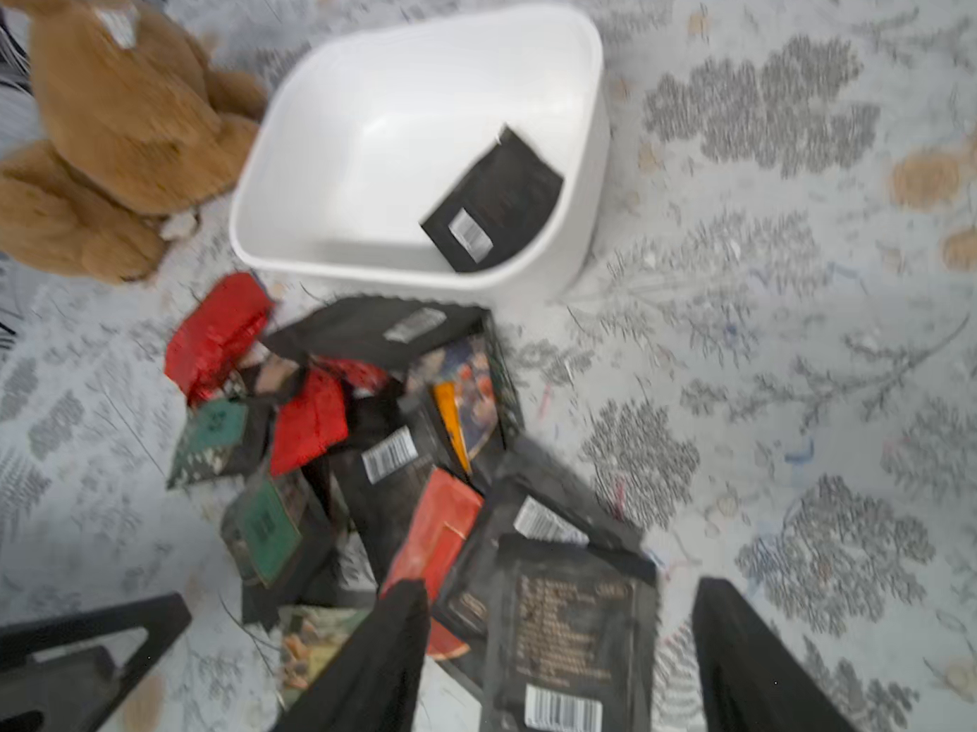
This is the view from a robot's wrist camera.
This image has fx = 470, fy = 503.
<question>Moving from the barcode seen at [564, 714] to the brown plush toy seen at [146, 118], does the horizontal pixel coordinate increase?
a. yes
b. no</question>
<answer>b</answer>
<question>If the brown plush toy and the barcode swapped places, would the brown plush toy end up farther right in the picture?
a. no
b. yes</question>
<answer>b</answer>
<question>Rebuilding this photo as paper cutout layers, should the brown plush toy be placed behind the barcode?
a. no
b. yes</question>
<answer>b</answer>
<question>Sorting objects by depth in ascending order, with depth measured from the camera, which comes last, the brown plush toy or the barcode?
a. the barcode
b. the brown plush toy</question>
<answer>b</answer>
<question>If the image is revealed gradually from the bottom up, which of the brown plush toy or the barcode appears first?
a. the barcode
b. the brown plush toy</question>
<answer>a</answer>
